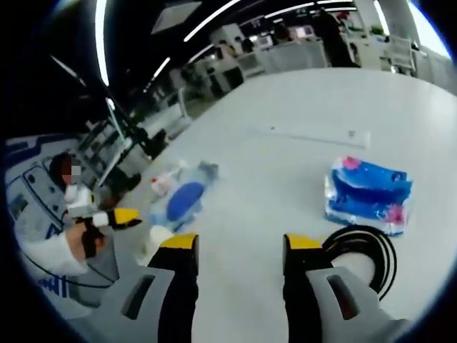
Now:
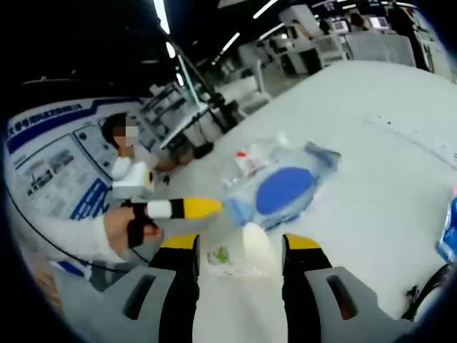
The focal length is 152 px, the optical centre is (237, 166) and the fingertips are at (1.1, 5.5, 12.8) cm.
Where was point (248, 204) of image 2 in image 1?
[162, 215]
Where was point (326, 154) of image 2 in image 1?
[212, 168]
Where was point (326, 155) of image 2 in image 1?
[212, 169]
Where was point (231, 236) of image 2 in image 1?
[146, 237]
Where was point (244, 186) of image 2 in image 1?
[160, 203]
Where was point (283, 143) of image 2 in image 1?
[184, 165]
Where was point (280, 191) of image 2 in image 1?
[182, 201]
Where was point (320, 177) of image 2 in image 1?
[207, 187]
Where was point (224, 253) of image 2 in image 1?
[144, 248]
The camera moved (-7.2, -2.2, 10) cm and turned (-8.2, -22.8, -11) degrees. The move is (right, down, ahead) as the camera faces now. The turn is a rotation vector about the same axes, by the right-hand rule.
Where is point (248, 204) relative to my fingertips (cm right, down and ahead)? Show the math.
In image 1: (162, 215)
Lens distortion: too large to triangulate
Depth ≈ 27.2 cm
Right of the camera ≈ 2.1 cm
Down from the camera ≈ 6.9 cm
Offset = (right, down, depth) − fingertips = (2.1, 6.9, 27.2) − (1.1, 5.5, 12.8) = (1.0, 1.4, 14.4) cm
Would the fingertips close on that exact spot? no
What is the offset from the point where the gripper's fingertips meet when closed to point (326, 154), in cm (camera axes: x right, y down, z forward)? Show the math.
In image 1: (212, 168)
Lens distortion: too large to triangulate
Depth ≈ 22.4 cm
Right of the camera ≈ 15.0 cm
Down from the camera ≈ -2.0 cm
Offset = (right, down, depth) − fingertips = (15.0, -2.0, 22.4) − (1.1, 5.5, 12.8) = (13.9, -7.5, 9.6) cm
Would the fingertips close on that exact spot? no
